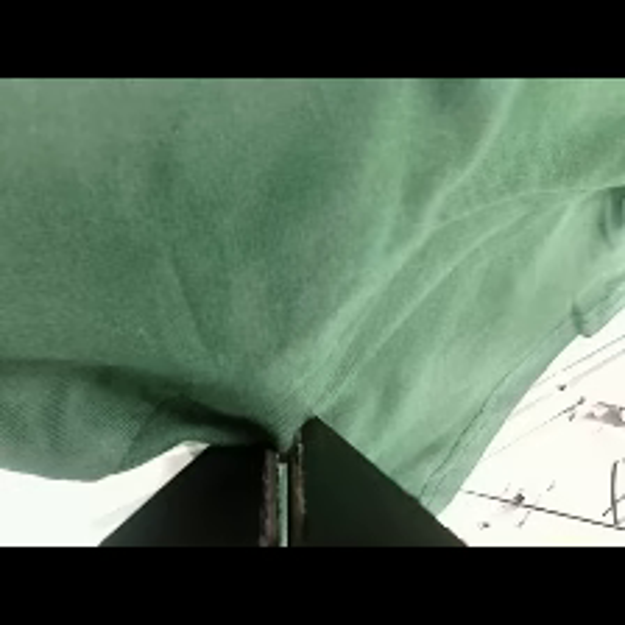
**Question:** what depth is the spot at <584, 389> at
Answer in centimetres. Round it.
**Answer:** 31 cm

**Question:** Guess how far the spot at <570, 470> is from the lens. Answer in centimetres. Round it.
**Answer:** 34 cm

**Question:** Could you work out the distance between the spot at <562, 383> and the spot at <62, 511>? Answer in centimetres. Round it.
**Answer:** 22 cm

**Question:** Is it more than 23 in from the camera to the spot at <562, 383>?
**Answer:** no

